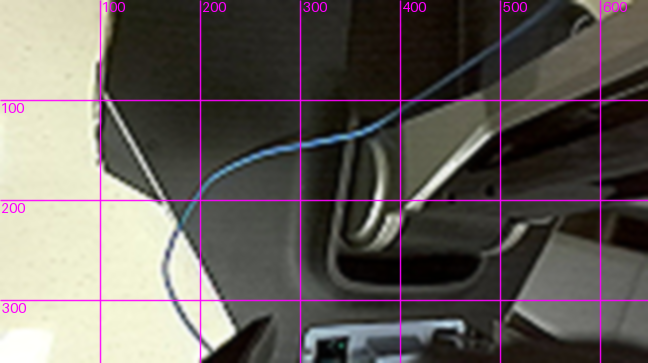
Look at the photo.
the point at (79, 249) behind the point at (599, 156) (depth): 44cm
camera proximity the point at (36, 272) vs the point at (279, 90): the point at (279, 90)
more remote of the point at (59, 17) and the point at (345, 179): the point at (59, 17)
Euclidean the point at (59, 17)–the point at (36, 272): 42cm
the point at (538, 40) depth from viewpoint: 49cm
